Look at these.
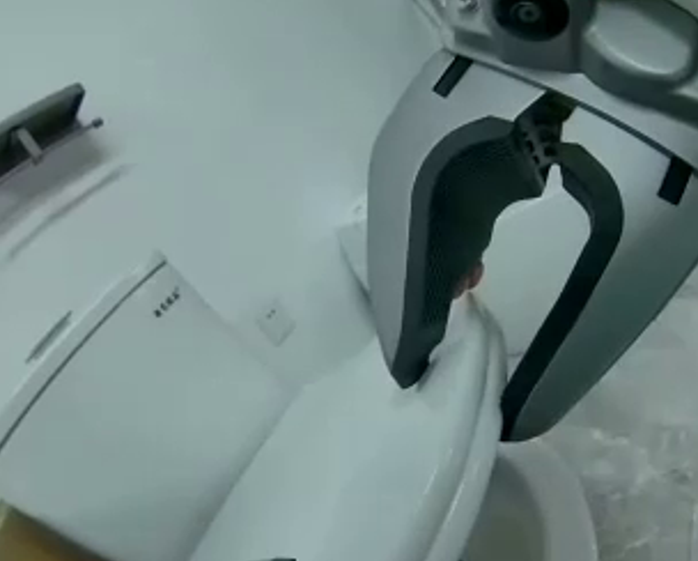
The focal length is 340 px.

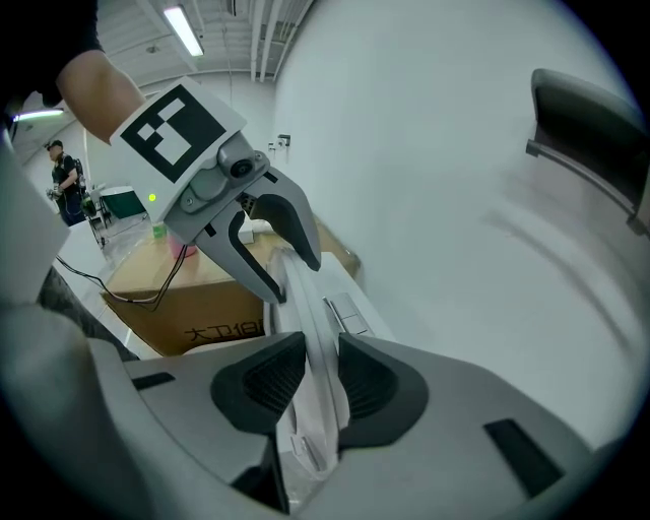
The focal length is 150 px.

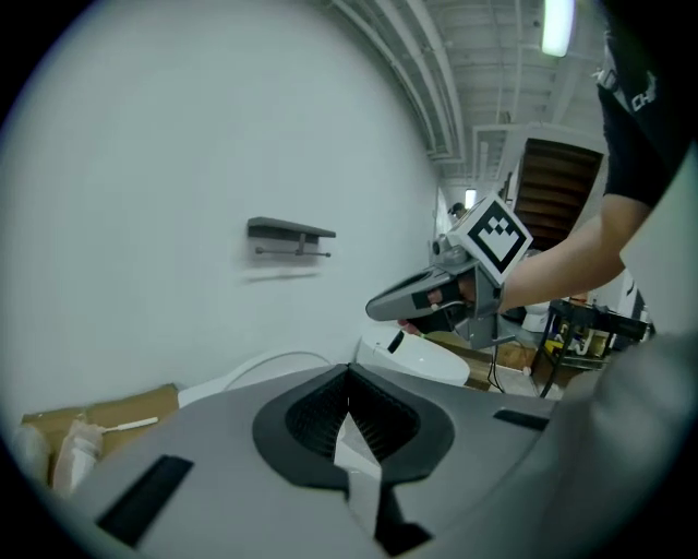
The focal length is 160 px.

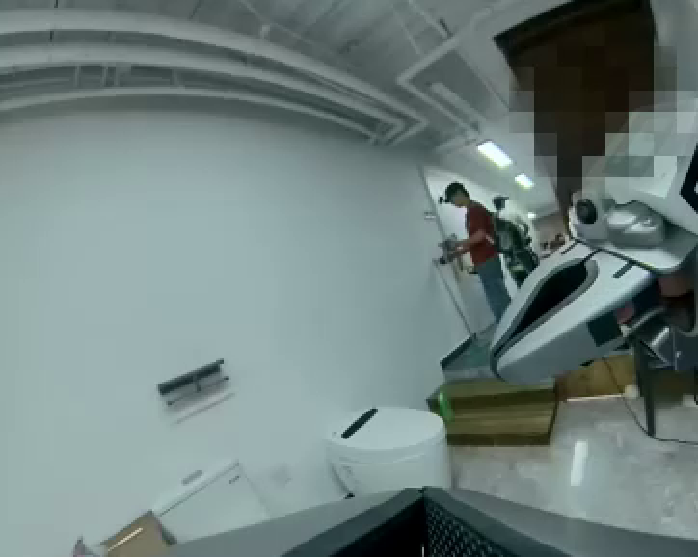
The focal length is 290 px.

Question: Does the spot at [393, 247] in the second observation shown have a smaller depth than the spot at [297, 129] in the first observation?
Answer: Yep.

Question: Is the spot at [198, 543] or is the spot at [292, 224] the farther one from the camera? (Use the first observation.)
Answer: The spot at [292, 224].

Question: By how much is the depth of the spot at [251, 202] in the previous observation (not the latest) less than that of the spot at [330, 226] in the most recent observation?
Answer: 68.2 inches.

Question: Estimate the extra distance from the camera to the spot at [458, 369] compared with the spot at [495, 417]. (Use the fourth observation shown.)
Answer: Around 29.1 inches.

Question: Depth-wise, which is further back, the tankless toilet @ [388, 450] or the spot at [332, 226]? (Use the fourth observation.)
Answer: The spot at [332, 226].

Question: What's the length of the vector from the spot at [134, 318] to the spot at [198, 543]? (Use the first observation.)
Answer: Around 12.4 inches.

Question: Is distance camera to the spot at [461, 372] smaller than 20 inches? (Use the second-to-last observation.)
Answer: Nope.

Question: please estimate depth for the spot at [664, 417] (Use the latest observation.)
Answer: Around 34.1 inches.

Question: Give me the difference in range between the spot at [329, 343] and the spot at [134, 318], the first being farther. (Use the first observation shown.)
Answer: Around 21.4 inches.

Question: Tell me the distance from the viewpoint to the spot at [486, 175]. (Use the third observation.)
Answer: Around 87.5 inches.

